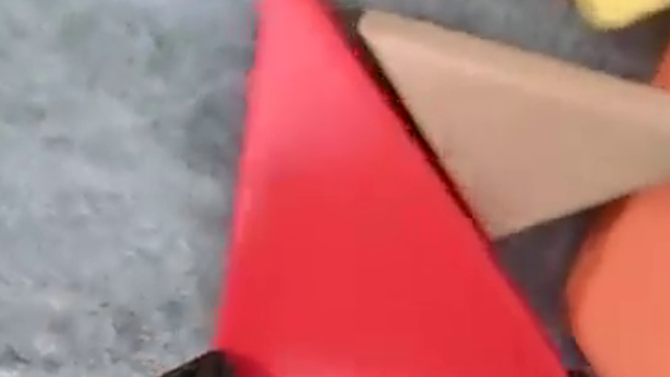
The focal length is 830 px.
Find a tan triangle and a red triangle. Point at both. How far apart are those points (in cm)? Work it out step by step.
Tan triangle: at (534, 128), depth ≈ 10.5 cm
Red triangle: at (358, 305), depth ≈ 11.6 cm
Difference in the image plane ≈ 3.1 cm
Depth difference = 11.6 − 10.5 = 1.1 cm
Distance = √(difference in the image plane² + depth difference²) = √(3.1² + 1.1²) = 3.3 cm
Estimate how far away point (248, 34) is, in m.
0.11
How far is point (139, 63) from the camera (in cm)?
11.4
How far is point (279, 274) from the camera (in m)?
0.12
